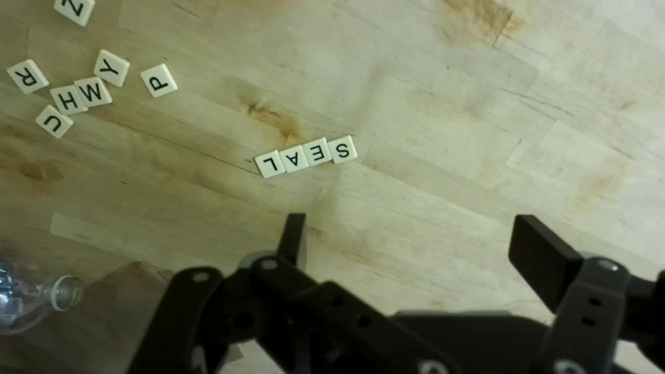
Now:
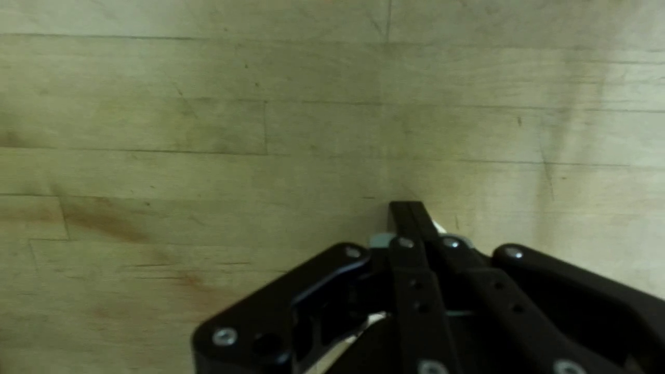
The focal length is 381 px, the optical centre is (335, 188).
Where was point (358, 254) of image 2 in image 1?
on the gripper
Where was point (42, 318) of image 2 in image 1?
out of view
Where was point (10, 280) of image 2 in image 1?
out of view
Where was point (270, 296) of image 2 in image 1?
on the gripper
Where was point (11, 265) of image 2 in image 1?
out of view
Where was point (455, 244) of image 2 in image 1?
on the gripper
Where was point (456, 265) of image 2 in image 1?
on the gripper
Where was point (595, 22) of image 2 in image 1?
out of view
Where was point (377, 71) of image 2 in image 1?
out of view
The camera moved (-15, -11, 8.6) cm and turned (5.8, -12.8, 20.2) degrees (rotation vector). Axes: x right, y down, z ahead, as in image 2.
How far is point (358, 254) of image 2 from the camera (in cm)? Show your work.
Match in image 1: it moves with the camera, so can't triangulate
Depth by eye ≈ 11.8 cm
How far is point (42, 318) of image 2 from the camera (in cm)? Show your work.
Match in image 1: out of view, so can't triangulate
Depth by eye ≈ 20.4 cm
